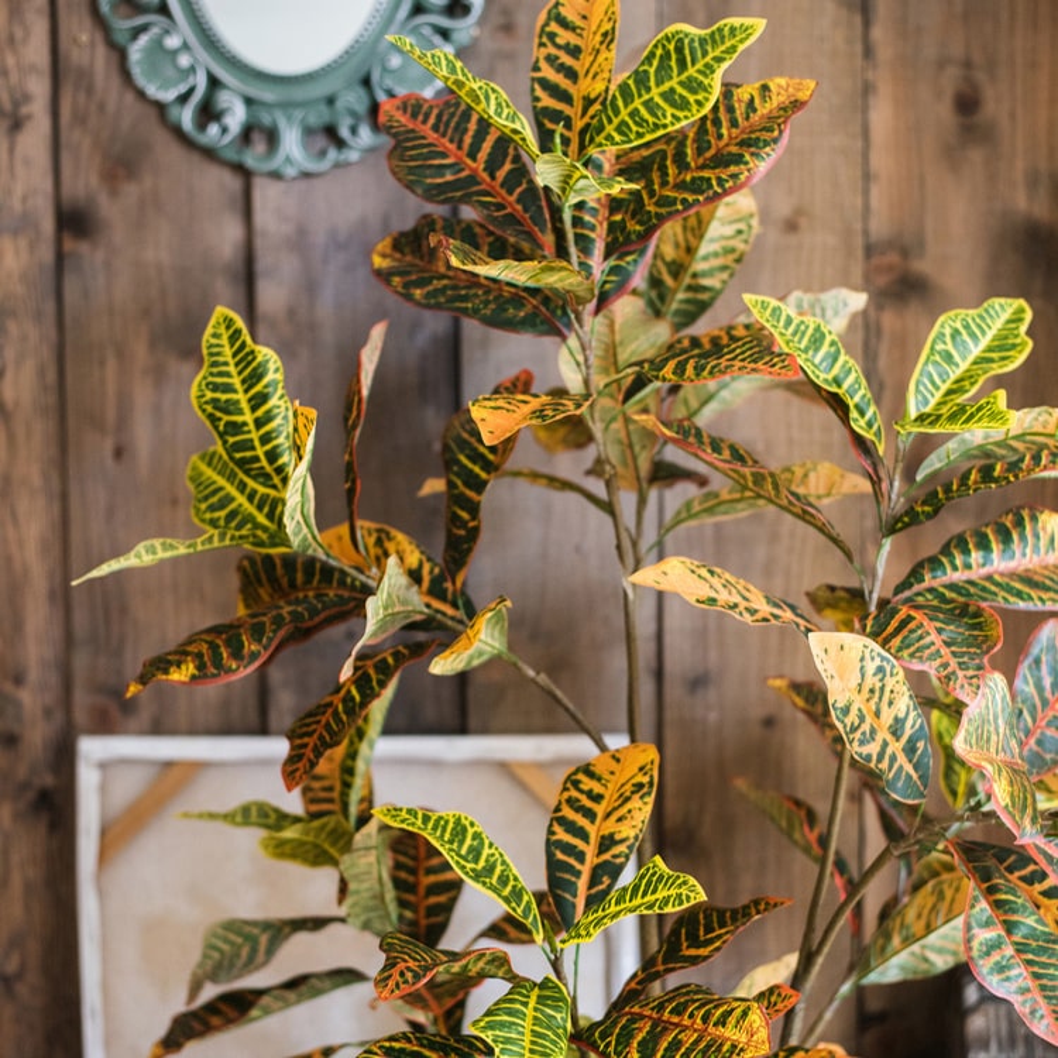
- object length the variegated leaf at (473, 478): 0.150m
- depth reading for the variegated leaf at (473, 478): 1.089m
